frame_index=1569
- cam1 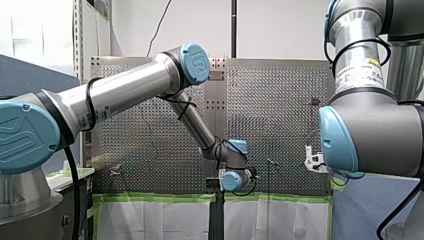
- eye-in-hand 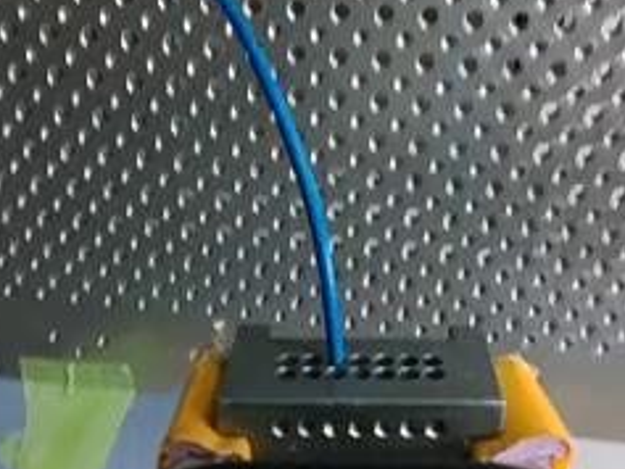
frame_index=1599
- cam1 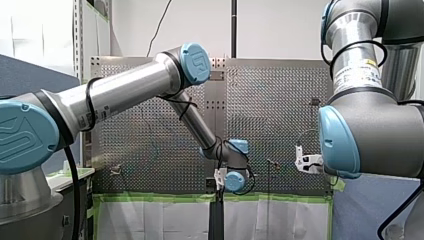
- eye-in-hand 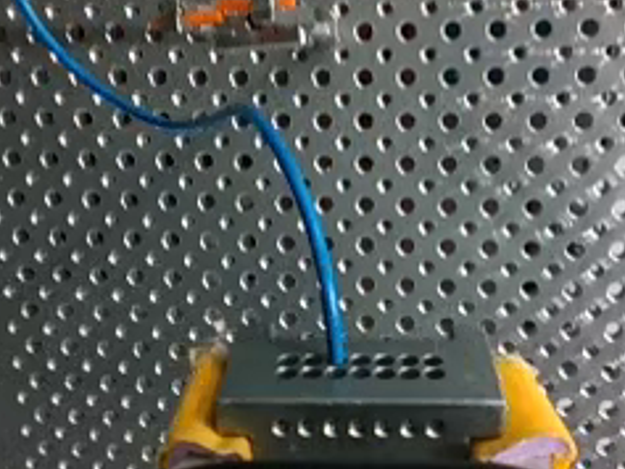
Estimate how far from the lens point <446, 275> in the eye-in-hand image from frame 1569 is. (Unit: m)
0.421
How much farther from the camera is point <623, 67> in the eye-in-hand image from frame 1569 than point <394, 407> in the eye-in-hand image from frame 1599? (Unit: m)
0.245
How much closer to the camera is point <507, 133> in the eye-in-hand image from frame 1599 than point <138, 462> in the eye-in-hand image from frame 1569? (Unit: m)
0.177
